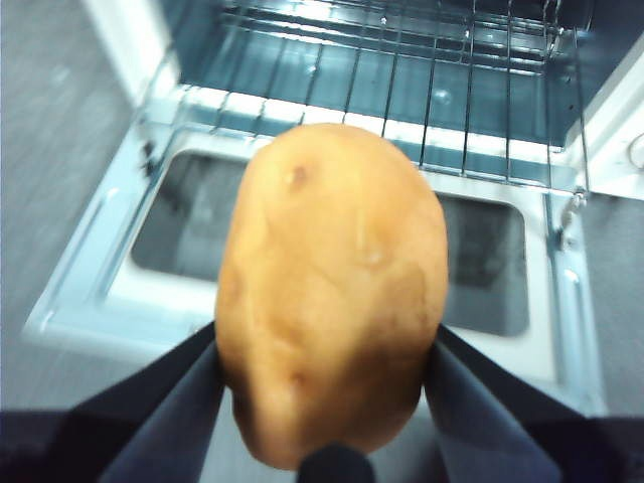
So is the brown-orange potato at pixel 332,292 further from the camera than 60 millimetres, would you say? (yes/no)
yes
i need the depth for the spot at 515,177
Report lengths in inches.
about 12.0 inches
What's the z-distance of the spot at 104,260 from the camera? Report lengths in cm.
about 29.8 centimetres
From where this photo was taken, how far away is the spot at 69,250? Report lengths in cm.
about 30.0 centimetres
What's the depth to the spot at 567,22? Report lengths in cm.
about 33.0 centimetres
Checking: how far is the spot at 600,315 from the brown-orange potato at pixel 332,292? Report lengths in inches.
about 11.0 inches
